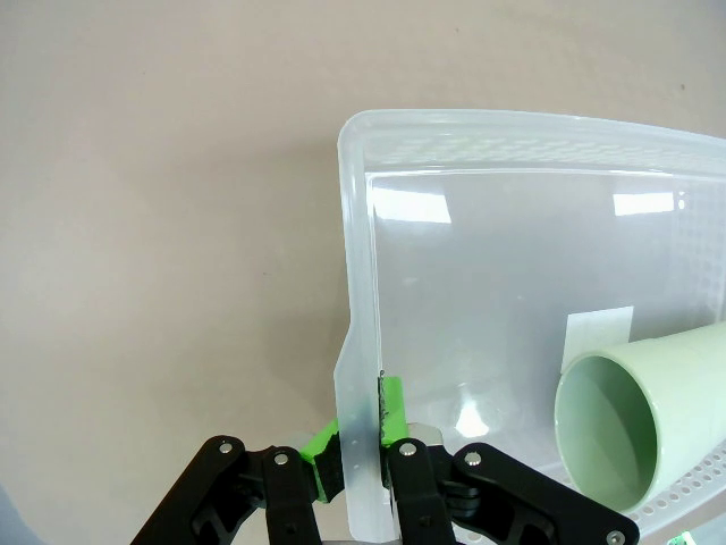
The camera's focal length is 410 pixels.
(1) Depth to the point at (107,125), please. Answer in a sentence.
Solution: It's 20.9cm away.
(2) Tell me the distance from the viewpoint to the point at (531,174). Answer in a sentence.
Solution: The depth is 18.5cm.
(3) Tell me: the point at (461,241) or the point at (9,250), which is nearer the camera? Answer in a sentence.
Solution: The nearer one is the point at (461,241).
